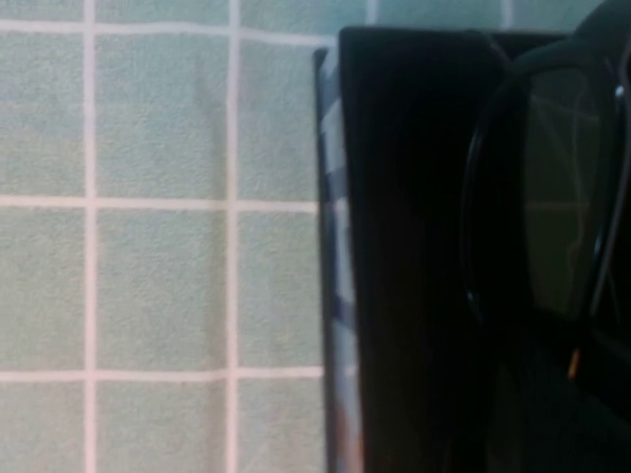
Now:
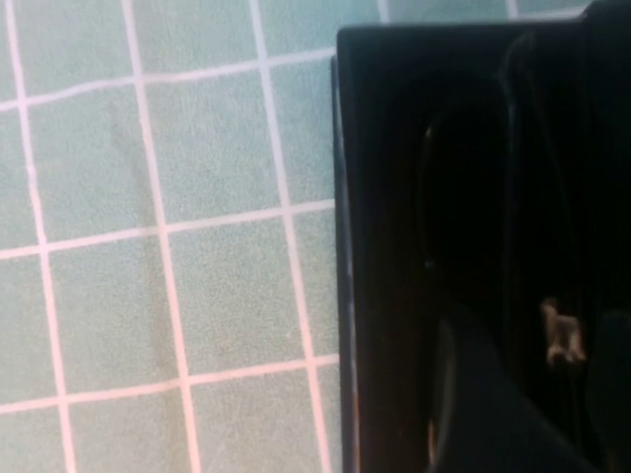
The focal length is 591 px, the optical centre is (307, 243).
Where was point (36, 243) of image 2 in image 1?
[83, 196]
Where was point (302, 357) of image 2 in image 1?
hidden
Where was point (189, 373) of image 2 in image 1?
[238, 365]
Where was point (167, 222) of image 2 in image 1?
[238, 198]
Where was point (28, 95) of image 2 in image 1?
[97, 20]
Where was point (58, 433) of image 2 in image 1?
[81, 412]
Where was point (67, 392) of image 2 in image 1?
[97, 368]
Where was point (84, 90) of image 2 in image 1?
[166, 29]
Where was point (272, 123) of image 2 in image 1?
hidden
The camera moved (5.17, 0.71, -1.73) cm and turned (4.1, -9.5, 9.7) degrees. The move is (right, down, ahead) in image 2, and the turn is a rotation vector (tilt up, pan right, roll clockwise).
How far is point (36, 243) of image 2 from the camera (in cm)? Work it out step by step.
Match in image 1: (83, 196)
Lens distortion: small
With the camera's turn undone = (83, 196) rotated by (-4.1, 9.5, -9.7) degrees = (188, 268)
Disparity in x = 188 - 36 = 152 px
Pixels from centre = 188 - 307 = -119 px
Depth = (focal length * move right - pixels from centre * move ahead) / disparity = (591 * 5.17 - (-119) * (-1.73)) / 152 = (3055.47 - 205.87) / 152 = 2849.6 / 152 = 18.7 cm
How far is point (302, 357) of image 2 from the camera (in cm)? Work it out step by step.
Match in image 1: hidden, so can't triangulate
Estimated depth: about 18.2 cm
